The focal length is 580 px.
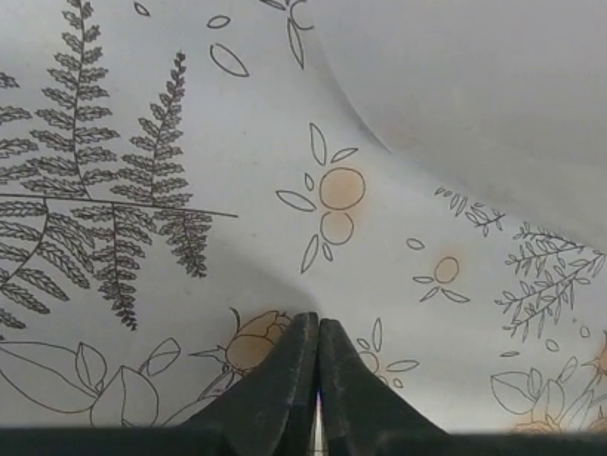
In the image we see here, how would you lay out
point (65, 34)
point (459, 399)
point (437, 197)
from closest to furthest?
1. point (65, 34)
2. point (437, 197)
3. point (459, 399)

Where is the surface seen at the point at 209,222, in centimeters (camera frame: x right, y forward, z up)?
(-2.1, 13.4, 0.1)

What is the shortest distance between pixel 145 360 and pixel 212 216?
0.037 metres

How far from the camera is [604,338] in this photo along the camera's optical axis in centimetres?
20.2

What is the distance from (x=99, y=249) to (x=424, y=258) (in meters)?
0.085

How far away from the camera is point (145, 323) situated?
0.436ft

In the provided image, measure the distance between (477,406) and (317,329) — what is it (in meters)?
0.082

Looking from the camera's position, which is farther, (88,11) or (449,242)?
(449,242)

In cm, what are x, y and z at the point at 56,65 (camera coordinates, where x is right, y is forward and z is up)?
(-4.8, 11.5, 3.1)

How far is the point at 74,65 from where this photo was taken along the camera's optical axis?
0.116 m

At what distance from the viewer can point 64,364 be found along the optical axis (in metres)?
0.128

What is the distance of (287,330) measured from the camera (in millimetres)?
130

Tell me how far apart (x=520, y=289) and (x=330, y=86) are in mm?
90

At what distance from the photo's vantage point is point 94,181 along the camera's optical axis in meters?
0.122

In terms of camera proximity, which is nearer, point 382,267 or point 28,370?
point 28,370

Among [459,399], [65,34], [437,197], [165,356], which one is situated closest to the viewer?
[65,34]

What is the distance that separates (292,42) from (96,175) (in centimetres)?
5.2

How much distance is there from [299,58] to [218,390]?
0.082 m

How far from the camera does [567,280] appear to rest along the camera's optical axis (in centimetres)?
18.7

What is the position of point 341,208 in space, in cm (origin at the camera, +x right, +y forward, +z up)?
(1.0, 14.7, 0.5)

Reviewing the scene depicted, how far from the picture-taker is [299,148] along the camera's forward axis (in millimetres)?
139

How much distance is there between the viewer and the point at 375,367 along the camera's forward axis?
0.163 meters

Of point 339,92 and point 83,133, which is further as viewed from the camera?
point 339,92
